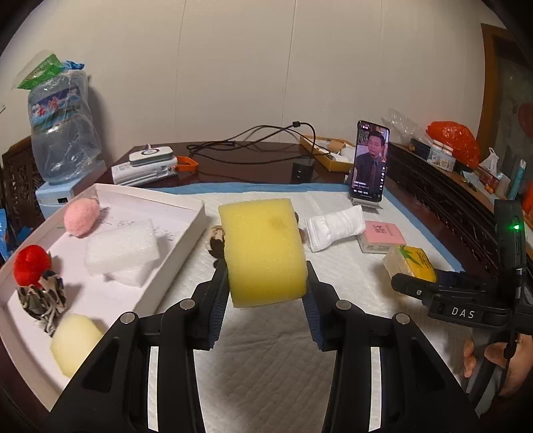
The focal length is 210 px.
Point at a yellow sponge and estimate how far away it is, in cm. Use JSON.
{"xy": [263, 248], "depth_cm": 10.2}
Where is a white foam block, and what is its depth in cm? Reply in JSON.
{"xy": [126, 247], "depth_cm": 17.6}
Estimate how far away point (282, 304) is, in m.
0.192
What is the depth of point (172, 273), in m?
0.192
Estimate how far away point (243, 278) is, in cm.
9.7
